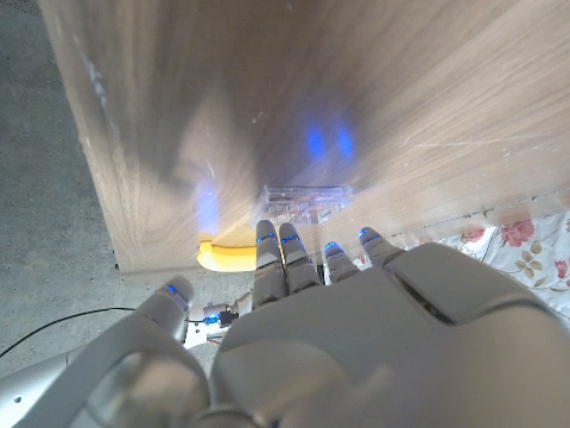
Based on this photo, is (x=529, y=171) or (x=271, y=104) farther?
(x=529, y=171)

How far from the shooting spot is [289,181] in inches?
7.31

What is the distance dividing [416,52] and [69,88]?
0.114 meters

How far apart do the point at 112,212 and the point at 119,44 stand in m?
0.162

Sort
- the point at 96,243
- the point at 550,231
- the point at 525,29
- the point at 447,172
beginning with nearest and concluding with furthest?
the point at 525,29 < the point at 447,172 < the point at 550,231 < the point at 96,243

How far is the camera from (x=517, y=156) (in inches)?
7.32

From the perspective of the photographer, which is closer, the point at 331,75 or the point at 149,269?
the point at 331,75

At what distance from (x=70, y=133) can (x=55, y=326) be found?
1.877 feet

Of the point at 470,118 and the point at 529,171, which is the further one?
the point at 529,171

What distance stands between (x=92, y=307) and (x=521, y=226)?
121.3 cm

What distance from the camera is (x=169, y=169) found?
150 mm

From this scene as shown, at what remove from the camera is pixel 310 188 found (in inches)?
7.91

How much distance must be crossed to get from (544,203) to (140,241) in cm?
56.0

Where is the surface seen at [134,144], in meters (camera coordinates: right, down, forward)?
(-0.067, -0.028, 0.124)

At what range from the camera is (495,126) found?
140 millimetres

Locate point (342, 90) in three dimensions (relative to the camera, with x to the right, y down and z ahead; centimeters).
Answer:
(2.3, -4.4, 10.2)

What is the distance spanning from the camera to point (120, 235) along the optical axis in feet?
0.916

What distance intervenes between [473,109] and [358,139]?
55mm

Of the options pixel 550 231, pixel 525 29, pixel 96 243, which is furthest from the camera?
pixel 96 243

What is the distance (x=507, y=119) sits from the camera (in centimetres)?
13.5

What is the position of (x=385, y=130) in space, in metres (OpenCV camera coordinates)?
(0.051, -0.039, 0.132)

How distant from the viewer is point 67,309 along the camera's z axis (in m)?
0.863

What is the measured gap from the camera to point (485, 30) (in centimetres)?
8.1
